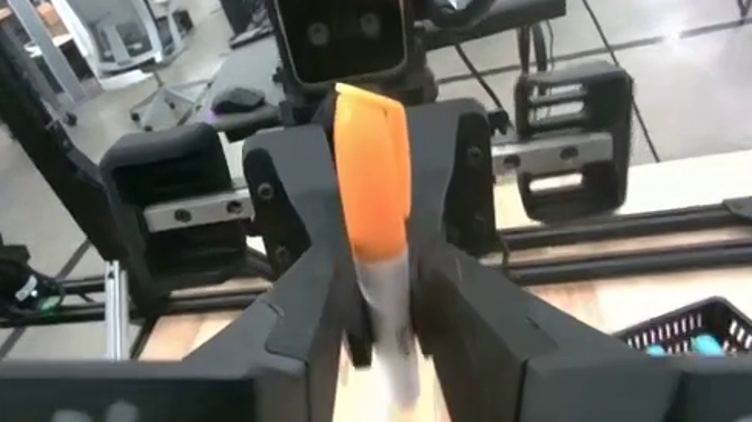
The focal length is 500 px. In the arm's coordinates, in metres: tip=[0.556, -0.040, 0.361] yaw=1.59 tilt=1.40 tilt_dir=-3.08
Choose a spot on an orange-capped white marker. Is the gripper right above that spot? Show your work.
Orange-capped white marker: at (369, 119)
Where the gripper would land: (379, 250)
Offset right in the image ≈ 0.004 m
Offset up in the image ≈ 0.000 m
Image right, in the arm's axes = (cos(yaw), sin(yaw)) = (cos(1.59), sin(1.59)) = (-0.019, 1.000)
Image up, in the arm's axes = (-sin(yaw), cos(yaw)) = (-1.000, -0.019)
Move = offset right × image right + offset up × image up = 0.004 × (-0.019, 1.000) + 0.000 × (-1.000, -0.019) = (0.000, 0.004) m
Goal = tip + move = (0.556, -0.040) + (0.000, 0.004) = (0.556, -0.036) m
Length of the move = √(0.000² + 0.004²) = 0.004 m
Lined up (within 0.02 m)? 0.004 < 0.02, so yes
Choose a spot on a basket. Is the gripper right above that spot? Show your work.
Basket: at (711, 318)
Where the gripper would land: (379, 250)
Offset right in the image ≈ 0.241 m
Offset up in the image ≈ 0.207 m (measured parallel to the ground, though from here the point appears below the landing spot)
Image right, in the arm's axes = (cos(yaw), sin(yaw)) = (cos(1.59), sin(1.59)) = (-0.019, 1.000)
Image up, in the arm's axes = (-sin(yaw), cos(yaw)) = (-1.000, -0.019)
Move = offset right × image right + offset up × image up = 0.241 × (-0.019, 1.000) + 0.207 × (-1.000, -0.019) = (-0.212, 0.237) m
Goal = tip + move = (0.556, -0.040) + (-0.212, 0.237) = (0.344, 0.197) m
Length of the move = √((-0.212)² + 0.237²) = 0.318 m
Lined up (within 0.02 m)? 0.318 ≥ 0.02, so no
